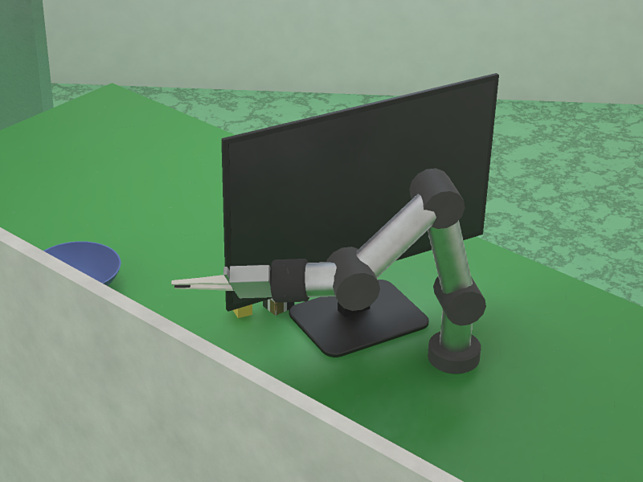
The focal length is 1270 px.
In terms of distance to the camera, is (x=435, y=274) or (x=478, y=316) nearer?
(x=478, y=316)

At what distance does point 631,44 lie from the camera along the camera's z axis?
15.283 ft

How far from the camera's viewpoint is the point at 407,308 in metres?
2.355

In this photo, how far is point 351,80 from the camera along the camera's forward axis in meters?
4.787

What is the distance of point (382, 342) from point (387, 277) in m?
0.213

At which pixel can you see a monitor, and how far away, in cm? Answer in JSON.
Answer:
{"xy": [353, 194], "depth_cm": 218.1}

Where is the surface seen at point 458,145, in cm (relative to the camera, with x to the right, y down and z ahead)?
(24.2, -16.8, 225.0)

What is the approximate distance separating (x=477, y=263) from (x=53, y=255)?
2.701 ft

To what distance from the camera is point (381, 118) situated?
83.88 inches

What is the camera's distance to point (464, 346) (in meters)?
2.199

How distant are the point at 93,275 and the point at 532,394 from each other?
86.3cm

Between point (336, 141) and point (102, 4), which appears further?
point (102, 4)

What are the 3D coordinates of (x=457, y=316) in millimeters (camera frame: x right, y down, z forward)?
(230, 128, 2145)

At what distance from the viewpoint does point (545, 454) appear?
80.18 inches

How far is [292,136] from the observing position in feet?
6.743

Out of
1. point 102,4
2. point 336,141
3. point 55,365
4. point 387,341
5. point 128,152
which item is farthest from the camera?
point 102,4

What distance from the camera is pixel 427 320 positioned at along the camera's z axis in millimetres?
2325

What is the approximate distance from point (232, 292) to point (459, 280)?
382 millimetres
